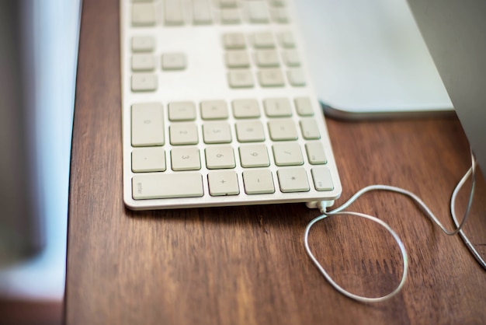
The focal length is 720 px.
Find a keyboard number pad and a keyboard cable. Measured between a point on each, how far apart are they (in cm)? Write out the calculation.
Keyboard number pad: at (230, 147), depth ≈ 38.4 cm
Keyboard cable: at (394, 234), depth ≈ 37.5 cm
Difference in the image plane ≈ 9.6 cm
Depth difference = 38.4 - 37.5 = 0.9 cm
Distance = √(difference in the image plane² + depth difference²) = √(9.6² + 0.9²) = 9.6 cm
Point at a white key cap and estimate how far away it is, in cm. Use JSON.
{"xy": [167, 186], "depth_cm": 36.7}
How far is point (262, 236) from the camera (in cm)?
36.9
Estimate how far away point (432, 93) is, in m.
0.43
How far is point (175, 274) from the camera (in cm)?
35.3
